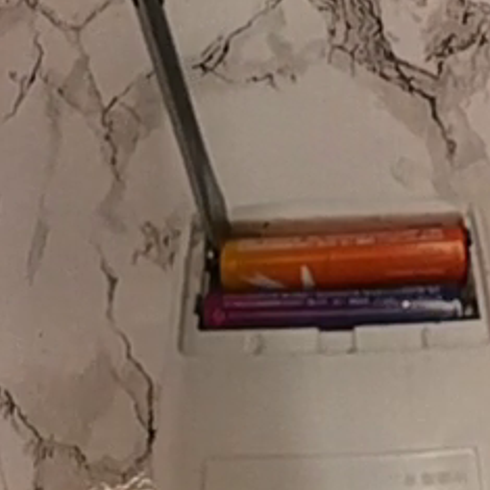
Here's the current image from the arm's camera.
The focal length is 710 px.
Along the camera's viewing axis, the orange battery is 118mm out.
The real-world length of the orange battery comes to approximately 42mm.
